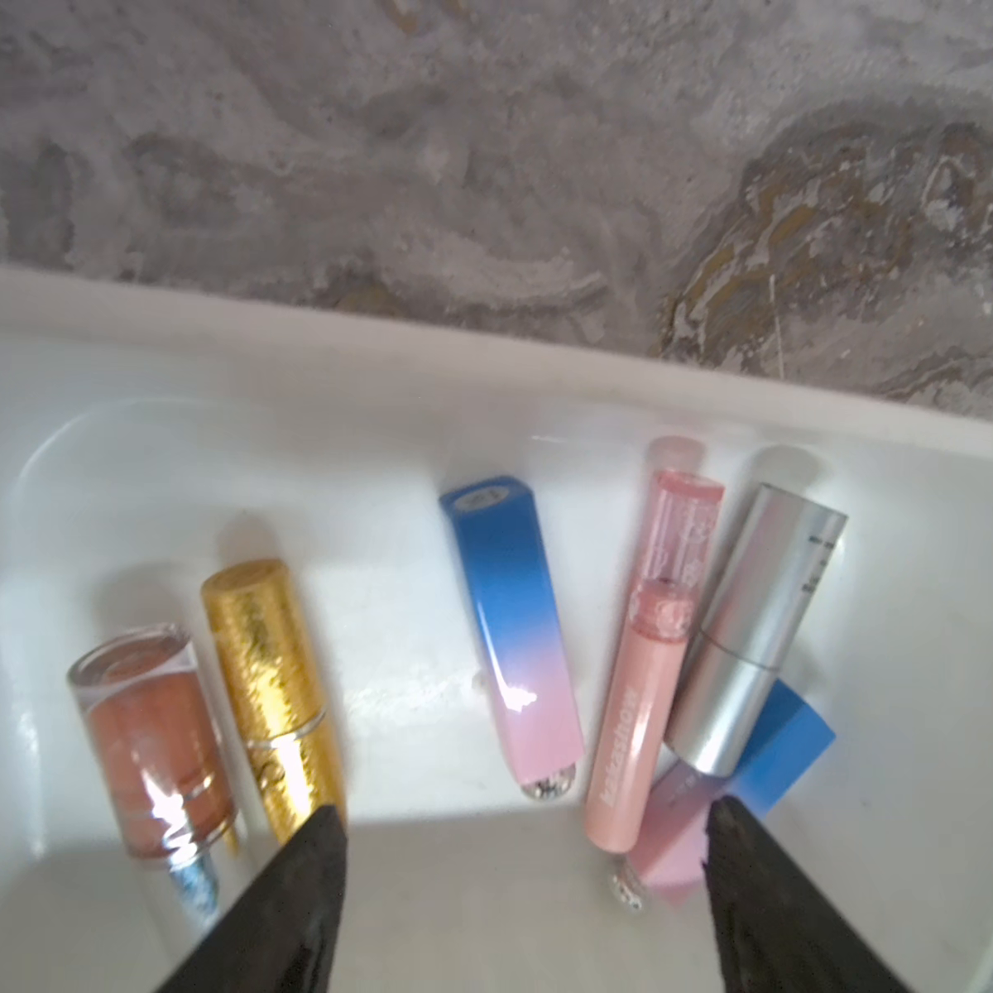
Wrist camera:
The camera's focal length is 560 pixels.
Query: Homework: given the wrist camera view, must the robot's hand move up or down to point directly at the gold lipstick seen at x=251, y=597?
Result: Up
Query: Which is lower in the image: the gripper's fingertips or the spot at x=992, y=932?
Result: The spot at x=992, y=932
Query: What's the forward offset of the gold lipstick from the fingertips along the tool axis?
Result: 0.035 m
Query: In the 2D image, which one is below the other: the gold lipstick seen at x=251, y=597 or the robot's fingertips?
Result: The robot's fingertips
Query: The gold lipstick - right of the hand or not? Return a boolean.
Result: False
